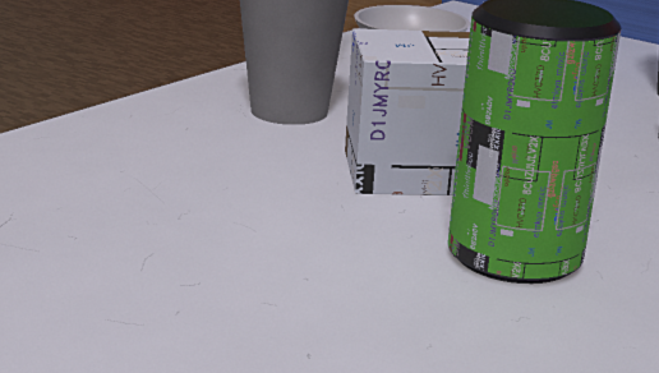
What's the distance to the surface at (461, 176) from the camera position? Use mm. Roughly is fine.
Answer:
Roughly 540 mm
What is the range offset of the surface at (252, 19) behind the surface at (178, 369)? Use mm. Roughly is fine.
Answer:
Roughly 252 mm
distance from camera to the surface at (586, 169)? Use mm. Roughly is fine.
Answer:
Roughly 524 mm
